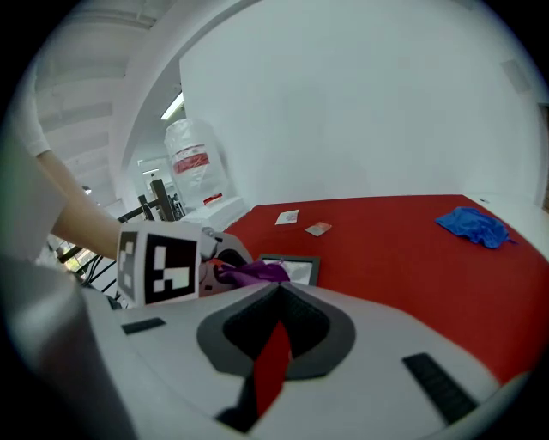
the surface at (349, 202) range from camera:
54 centimeters
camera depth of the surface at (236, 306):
6 centimeters
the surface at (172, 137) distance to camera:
47 centimeters
